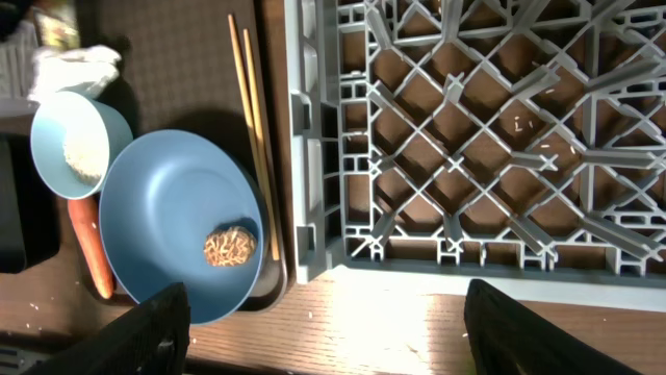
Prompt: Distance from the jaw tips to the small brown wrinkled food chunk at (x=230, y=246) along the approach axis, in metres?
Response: 0.220 metres

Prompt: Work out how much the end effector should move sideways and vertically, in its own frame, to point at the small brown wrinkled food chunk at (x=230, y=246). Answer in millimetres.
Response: 105 millimetres to the left, 132 millimetres down

